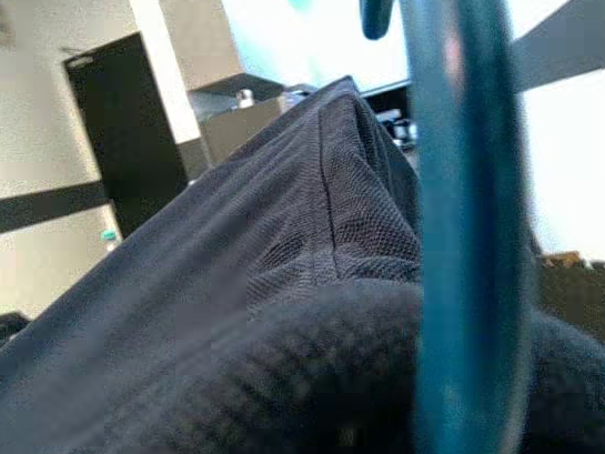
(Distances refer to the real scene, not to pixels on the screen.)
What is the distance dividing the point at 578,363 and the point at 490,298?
0.017 m

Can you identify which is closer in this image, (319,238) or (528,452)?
(528,452)

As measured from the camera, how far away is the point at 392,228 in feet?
0.311

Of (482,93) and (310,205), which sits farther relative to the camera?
(310,205)

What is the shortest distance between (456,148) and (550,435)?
4.2cm

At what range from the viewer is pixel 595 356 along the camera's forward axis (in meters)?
0.061

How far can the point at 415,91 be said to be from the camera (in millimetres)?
62

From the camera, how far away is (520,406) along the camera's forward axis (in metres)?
0.060

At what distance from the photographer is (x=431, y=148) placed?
60 millimetres

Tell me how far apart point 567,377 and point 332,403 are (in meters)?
0.032

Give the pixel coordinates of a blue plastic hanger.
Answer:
(462,227)

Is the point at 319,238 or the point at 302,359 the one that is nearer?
the point at 302,359

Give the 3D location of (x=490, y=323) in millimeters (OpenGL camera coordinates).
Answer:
(25, -13, -58)

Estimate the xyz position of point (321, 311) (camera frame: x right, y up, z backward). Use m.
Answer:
(0.003, -0.012, -0.066)

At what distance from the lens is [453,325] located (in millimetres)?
60

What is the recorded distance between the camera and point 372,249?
9.1 cm

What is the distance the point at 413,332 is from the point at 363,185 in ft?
0.162

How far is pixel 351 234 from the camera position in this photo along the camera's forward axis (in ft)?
0.315
